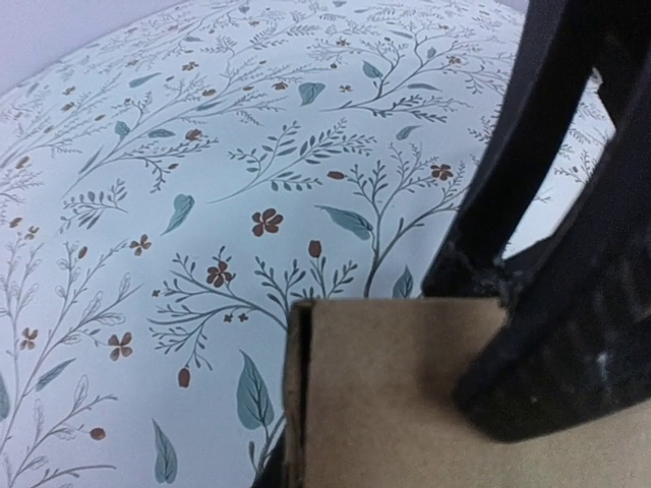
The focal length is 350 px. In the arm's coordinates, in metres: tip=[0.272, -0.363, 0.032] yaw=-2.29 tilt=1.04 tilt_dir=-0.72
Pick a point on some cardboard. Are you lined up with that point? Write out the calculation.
Cardboard: at (378, 439)
Where the gripper would land, going straight down: (323, 425)
Error right in the image ~ 0.006 m
Error up in the image ~ -0.009 m
Image right, in the arm's axes = (cos(yaw), sin(yaw)) = (cos(-2.29), sin(-2.29)) = (-0.659, -0.752)
Image up, in the arm's axes = (-sin(yaw), cos(yaw)) = (0.752, -0.659)
Move = error right * image right + error up * image up = 0.006 * (-0.659, -0.752) + (-0.009) * (0.752, -0.659) = (-0.011, 0.001) m
Target = tip + move = (0.272, -0.363) + (-0.011, 0.001) = (0.261, -0.362) m
Distance to move = sqrt((-0.011)**2 + 0.001**2) = 0.011 m
Lined up (within 0.02 m)? 0.011 < 0.02, so yes
